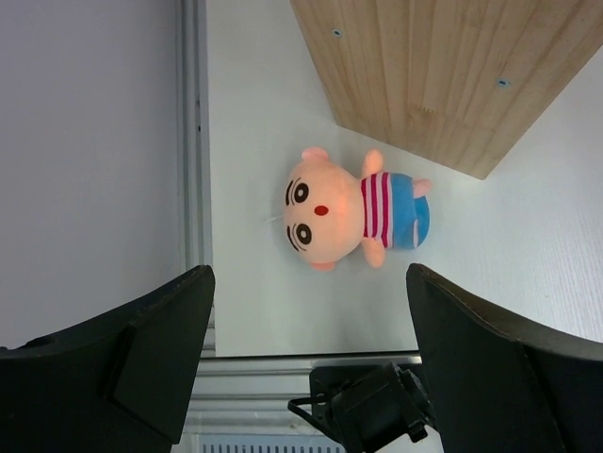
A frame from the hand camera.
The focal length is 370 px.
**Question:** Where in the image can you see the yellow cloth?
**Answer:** I can't answer that: there isn't a yellow cloth in the photo.

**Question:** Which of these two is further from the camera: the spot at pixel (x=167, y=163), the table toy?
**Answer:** The spot at pixel (x=167, y=163), I'd say.

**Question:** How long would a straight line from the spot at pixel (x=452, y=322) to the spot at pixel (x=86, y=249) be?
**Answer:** About 41.4 cm, straight-line.

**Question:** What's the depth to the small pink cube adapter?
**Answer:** This photo doesn't show any small pink cube adapter.

